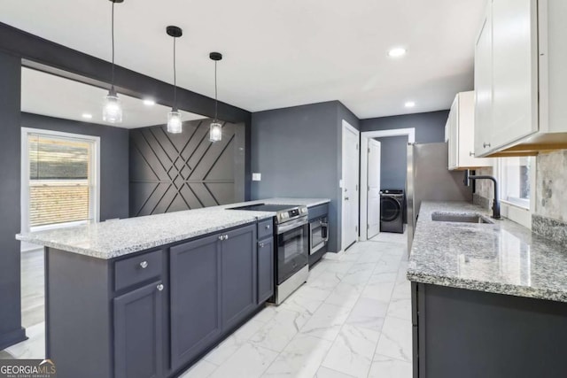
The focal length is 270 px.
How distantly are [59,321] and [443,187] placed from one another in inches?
160

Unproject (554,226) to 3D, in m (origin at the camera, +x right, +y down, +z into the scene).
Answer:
(1.34, 0.18, 1.36)

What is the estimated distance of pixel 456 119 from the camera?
2674 millimetres

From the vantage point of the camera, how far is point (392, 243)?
198 inches

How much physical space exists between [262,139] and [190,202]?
2.15 m

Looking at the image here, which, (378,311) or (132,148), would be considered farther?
(132,148)

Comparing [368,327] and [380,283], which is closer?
[368,327]

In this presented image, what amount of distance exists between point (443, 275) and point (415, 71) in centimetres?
268

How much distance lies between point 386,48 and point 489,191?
67.5 inches

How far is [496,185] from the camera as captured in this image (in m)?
2.15

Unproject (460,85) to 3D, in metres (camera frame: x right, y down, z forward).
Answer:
(2.12, -1.24, 3.28)

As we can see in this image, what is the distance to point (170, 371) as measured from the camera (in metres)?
1.57

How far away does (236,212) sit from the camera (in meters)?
2.57

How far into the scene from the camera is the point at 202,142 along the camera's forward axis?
17.5 ft

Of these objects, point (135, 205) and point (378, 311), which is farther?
point (135, 205)

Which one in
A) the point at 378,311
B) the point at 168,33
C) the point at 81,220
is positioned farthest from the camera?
the point at 81,220

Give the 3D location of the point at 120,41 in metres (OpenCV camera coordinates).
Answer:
(-1.34, -1.21, 2.24)

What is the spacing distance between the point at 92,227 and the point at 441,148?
3917 millimetres

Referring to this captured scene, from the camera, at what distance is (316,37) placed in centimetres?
222

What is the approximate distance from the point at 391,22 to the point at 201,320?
251cm

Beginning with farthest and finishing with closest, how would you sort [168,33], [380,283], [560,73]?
[380,283] > [168,33] > [560,73]

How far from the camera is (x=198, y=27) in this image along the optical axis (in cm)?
208

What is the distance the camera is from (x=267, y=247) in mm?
2543
